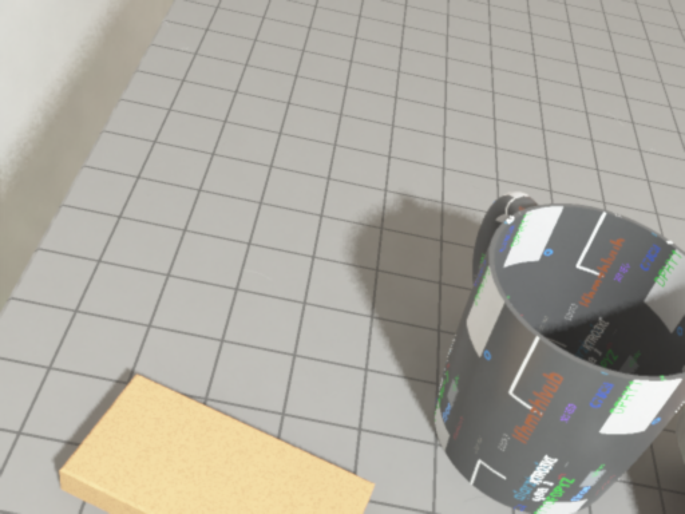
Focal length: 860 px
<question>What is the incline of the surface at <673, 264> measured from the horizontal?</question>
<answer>Around 90°.</answer>
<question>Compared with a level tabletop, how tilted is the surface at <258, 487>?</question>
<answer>Around 0°.</answer>
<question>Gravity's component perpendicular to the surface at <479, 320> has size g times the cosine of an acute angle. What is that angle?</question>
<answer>Around 90°.</answer>
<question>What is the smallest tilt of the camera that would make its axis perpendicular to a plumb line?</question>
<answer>Around 42°.</answer>
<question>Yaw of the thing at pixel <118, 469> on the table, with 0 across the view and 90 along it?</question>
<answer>Around 22°.</answer>
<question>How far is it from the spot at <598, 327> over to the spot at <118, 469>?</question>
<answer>Around 17.7 cm.</answer>
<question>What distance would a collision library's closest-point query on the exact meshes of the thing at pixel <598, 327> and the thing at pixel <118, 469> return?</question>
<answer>Around 3.4 cm.</answer>
